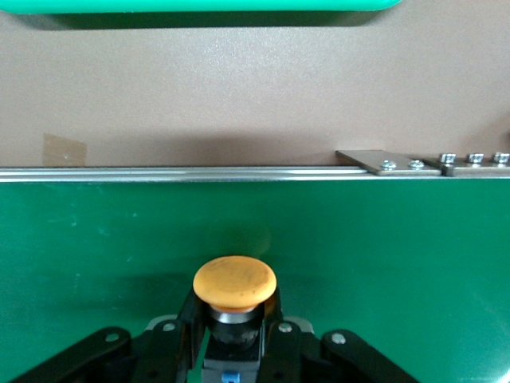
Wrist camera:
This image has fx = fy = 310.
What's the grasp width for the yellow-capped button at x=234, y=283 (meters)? 0.038 m
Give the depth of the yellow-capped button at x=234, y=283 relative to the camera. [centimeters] 13.9 cm
